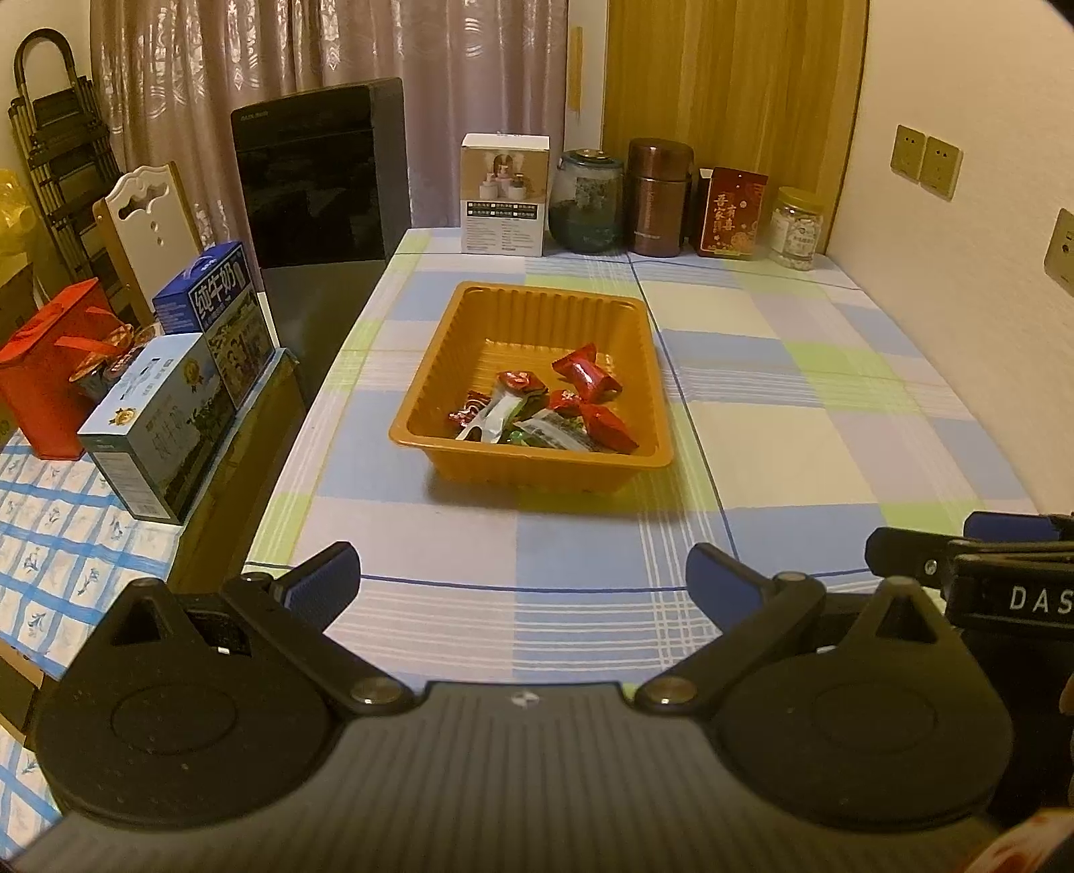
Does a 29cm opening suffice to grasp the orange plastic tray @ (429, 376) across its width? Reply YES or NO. YES
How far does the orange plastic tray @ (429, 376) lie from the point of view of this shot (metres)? It's 0.428m away.
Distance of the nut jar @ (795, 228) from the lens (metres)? Maybe 0.761m.
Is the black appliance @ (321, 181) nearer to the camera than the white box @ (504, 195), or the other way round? That's the white box.
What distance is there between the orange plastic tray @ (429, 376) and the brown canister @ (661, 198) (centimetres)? Roughly 54.9cm.
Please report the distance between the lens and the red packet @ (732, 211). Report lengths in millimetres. I'd say 755mm.
